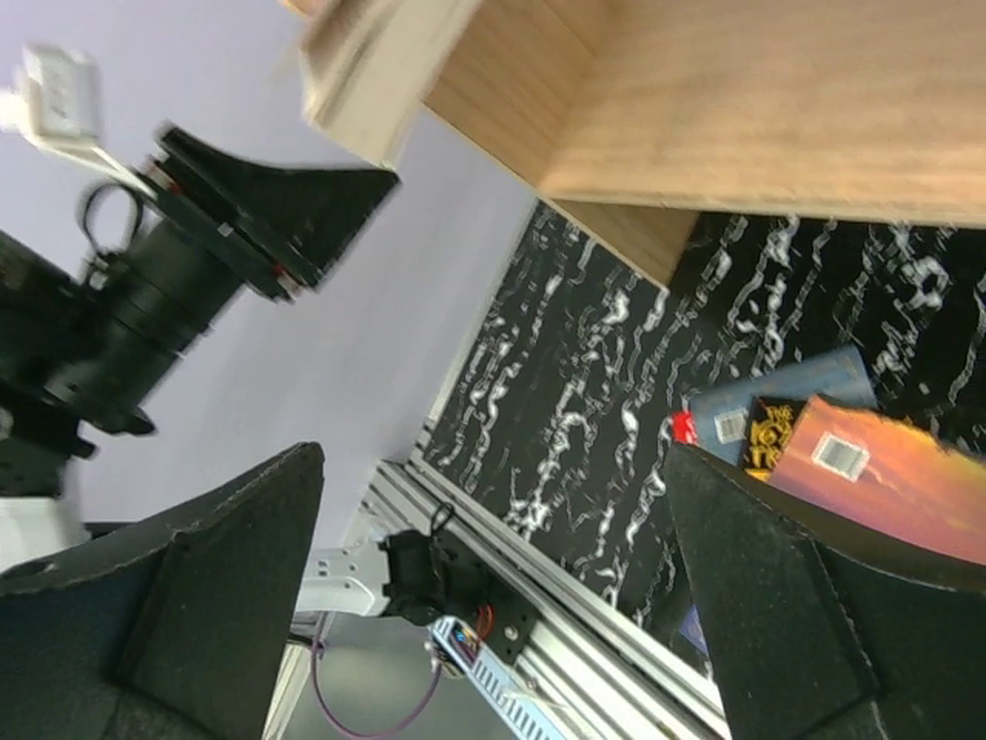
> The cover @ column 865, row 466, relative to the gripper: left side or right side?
The answer is right.
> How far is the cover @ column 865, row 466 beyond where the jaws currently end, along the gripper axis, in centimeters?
13.3 cm in the pointing direction.
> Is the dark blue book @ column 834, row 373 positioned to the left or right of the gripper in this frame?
Right, that's it.
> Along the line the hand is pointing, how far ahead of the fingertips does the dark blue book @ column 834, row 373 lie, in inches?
Roughly 9.0 in.
